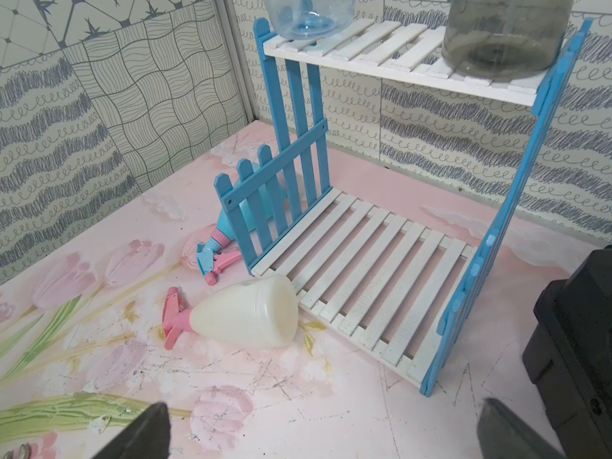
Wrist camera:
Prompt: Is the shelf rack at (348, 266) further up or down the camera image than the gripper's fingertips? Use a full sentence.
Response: In the camera image, the shelf rack at (348, 266) appears further up.

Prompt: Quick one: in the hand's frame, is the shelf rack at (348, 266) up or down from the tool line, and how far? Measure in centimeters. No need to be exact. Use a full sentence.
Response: The up/down offset of the shelf rack at (348, 266) from the tool axis, in the gripper's own frame, is 17 centimeters down.

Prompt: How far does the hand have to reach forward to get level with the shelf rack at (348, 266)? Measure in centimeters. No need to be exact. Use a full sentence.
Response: The approach-axis offset between the TCP and the shelf rack at (348, 266) is 35 centimeters.

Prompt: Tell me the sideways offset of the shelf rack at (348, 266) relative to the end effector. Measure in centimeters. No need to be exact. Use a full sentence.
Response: In the left-right direction, the shelf rack at (348, 266) is displaced from the claw by 4 centimeters right.

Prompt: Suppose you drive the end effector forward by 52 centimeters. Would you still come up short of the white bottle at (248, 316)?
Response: no

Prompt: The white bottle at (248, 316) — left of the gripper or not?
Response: yes

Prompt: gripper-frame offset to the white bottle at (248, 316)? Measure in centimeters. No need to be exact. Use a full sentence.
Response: In the end effector's frame, the offset from the fingertips to the white bottle at (248, 316) is 8 centimeters left, 15 centimeters down and 23 centimeters forward.

